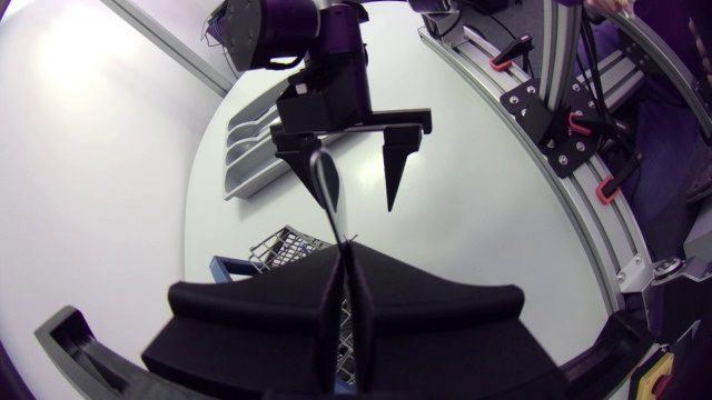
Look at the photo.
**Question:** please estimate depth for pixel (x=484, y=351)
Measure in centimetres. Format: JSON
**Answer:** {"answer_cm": 3.1}

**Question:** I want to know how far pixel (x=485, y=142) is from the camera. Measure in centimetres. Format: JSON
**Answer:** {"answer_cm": 35.4}

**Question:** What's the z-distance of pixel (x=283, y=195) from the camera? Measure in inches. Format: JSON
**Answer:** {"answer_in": 20.6}

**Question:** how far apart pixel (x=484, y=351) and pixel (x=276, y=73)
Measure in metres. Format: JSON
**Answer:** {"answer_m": 0.874}

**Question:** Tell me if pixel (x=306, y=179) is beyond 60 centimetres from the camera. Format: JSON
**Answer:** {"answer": false}

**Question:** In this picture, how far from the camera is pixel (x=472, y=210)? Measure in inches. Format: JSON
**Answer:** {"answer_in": 12.9}

